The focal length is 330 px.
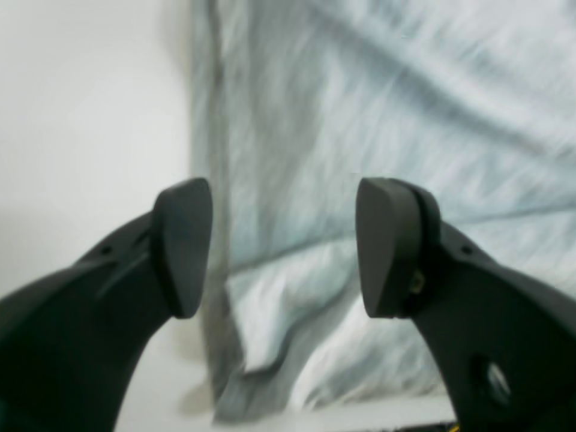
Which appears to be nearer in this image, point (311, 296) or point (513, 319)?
point (513, 319)

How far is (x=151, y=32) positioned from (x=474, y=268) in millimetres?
276

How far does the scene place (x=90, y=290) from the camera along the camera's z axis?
2.59 inches

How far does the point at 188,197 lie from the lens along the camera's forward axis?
3.86 inches

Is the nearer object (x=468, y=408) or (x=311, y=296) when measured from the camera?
(x=468, y=408)

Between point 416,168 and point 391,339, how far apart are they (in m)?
0.13

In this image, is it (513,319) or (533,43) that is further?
(533,43)

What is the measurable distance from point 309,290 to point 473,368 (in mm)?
181

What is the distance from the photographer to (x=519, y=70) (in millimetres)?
260

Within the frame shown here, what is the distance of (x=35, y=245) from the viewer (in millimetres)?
239

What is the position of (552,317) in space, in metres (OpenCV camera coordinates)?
(0.044, 0.017, 0.053)

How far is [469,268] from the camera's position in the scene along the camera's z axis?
0.227 ft

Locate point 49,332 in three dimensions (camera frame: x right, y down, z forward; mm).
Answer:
(-42, 20, 57)

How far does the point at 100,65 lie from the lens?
0.25 meters

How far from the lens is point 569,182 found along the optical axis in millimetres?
263

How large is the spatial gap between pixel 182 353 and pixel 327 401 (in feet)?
0.38

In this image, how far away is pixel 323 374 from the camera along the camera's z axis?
0.24 metres

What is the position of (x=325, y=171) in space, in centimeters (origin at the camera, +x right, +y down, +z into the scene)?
(2.9, -3.4, 25.1)

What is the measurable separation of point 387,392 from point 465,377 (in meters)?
0.20

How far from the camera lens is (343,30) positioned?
25.7 centimetres

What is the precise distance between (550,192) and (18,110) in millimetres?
420
